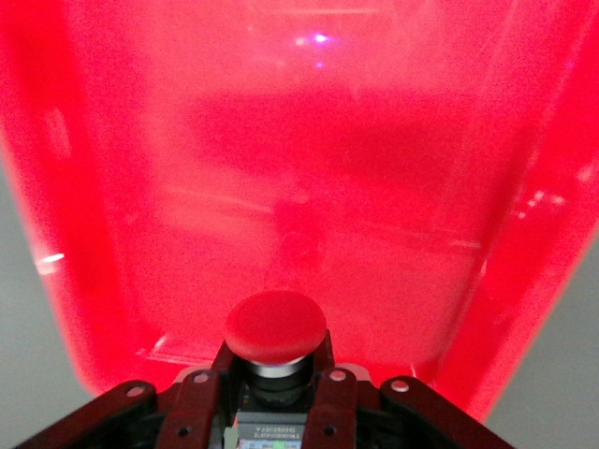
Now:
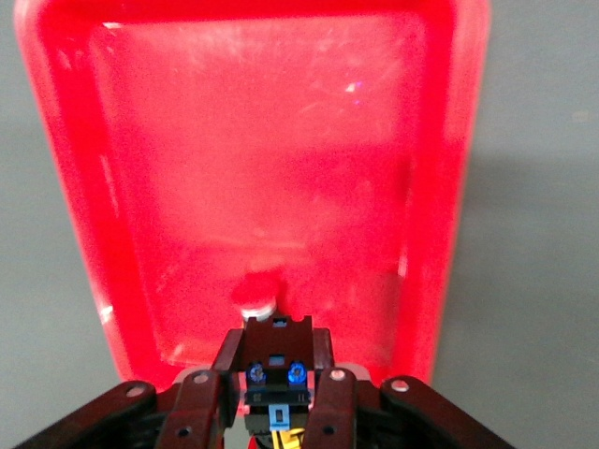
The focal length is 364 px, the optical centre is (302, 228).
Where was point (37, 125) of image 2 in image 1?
out of view
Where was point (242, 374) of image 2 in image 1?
moved
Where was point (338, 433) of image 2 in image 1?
on the gripper
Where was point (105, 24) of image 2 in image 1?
out of view
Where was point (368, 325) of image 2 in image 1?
[412, 316]
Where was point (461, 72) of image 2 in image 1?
out of view
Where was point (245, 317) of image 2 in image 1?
hidden
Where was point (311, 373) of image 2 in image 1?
moved
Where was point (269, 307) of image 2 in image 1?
hidden
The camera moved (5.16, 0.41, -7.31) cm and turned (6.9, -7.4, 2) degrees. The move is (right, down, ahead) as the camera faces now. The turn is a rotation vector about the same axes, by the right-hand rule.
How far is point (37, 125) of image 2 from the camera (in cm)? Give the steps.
Match in image 1: out of view, so can't triangulate
Estimated depth ≈ 27.0 cm
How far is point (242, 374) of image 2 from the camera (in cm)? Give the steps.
Match in image 1: it moved, so can't triangulate
Estimated depth ≈ 14.0 cm
